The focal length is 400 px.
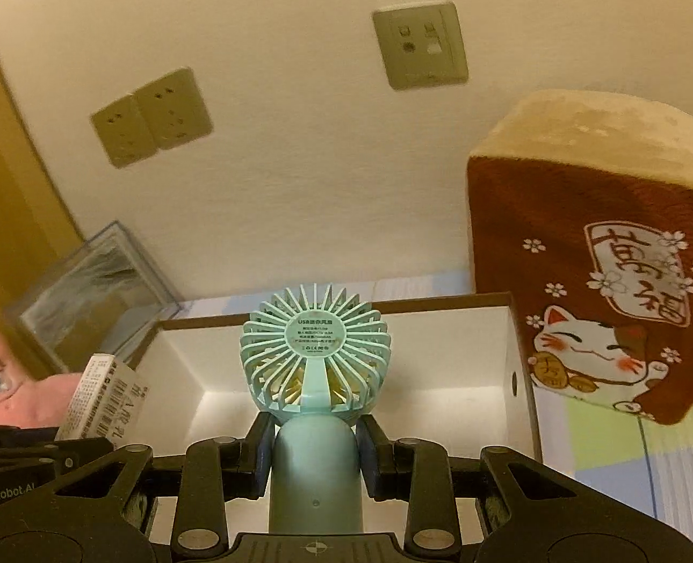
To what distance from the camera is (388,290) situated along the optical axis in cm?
51.6

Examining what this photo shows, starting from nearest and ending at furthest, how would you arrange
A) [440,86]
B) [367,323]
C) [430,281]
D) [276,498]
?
[276,498] → [367,323] → [440,86] → [430,281]

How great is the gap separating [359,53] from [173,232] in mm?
352

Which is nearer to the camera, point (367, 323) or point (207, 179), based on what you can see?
point (367, 323)

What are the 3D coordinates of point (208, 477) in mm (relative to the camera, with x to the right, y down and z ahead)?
(-28, 39, 71)

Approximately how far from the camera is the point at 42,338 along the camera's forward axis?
42.4 cm

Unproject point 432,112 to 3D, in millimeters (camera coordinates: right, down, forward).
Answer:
(94, -183, 400)

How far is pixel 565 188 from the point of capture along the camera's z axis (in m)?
0.228

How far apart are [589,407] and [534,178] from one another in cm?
22.3

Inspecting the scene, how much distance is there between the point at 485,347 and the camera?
326 millimetres

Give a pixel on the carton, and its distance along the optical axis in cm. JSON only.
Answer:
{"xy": [105, 404], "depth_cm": 19.3}

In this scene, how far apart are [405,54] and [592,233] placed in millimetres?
256

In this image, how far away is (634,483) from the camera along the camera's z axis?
24.1 cm

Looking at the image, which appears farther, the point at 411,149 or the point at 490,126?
the point at 411,149

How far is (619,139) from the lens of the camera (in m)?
0.223

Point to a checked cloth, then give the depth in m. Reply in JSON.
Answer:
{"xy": [612, 438], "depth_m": 0.281}

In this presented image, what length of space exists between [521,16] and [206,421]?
21.72 inches

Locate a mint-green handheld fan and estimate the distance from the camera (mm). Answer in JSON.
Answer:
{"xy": [313, 358], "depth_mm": 134}

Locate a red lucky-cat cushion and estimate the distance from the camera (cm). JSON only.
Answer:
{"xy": [612, 300], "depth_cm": 25.4}

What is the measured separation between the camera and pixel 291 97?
1.343 feet

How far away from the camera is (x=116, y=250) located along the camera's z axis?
513 mm
